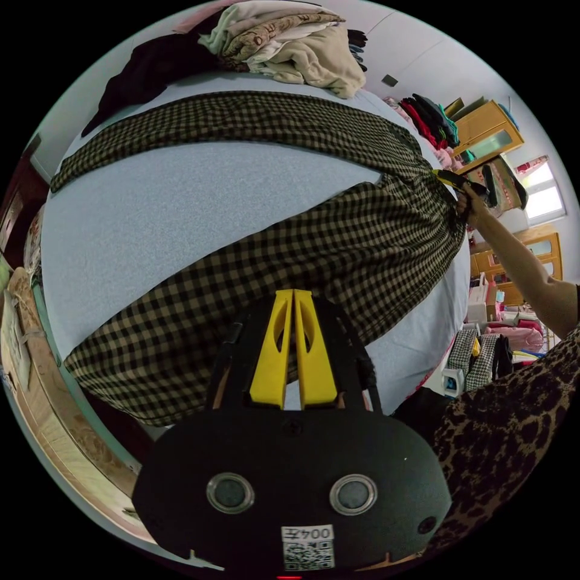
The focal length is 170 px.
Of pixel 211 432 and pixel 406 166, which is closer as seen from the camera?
pixel 211 432

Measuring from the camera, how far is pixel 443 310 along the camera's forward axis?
0.918 ft

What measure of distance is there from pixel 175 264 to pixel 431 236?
0.45m

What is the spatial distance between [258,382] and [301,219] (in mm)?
171

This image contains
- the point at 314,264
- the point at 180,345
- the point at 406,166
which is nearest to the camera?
the point at 180,345

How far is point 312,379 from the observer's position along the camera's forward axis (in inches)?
2.62

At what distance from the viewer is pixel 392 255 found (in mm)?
212

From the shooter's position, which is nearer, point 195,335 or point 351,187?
point 195,335

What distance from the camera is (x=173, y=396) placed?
129 mm

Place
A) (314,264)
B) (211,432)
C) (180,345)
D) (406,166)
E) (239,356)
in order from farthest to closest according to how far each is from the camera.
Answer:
1. (406,166)
2. (314,264)
3. (180,345)
4. (239,356)
5. (211,432)

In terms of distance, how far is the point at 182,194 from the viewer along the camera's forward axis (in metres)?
0.15

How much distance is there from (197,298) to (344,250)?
0.17 m

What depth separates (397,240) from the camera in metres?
0.24

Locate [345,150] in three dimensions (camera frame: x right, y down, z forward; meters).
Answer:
(0.094, -0.254, 0.226)

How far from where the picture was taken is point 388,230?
0.24m

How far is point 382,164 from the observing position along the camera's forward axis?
0.25 metres

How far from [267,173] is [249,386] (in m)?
0.23

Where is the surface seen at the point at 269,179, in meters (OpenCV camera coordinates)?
(-0.029, -0.147, 0.189)

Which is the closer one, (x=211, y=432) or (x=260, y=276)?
(x=211, y=432)

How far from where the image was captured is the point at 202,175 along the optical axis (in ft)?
0.53

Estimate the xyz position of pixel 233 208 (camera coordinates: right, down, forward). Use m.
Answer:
(-0.066, -0.098, 0.172)

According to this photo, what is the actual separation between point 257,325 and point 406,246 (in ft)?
0.88

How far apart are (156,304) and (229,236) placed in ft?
0.33
